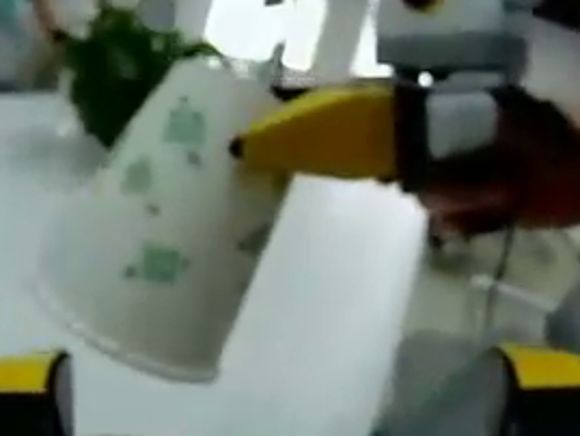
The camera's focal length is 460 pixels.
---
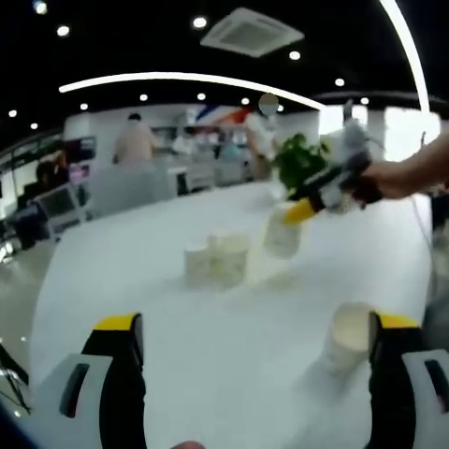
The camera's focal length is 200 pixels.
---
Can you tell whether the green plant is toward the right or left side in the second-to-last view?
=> left
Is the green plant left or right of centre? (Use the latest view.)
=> right
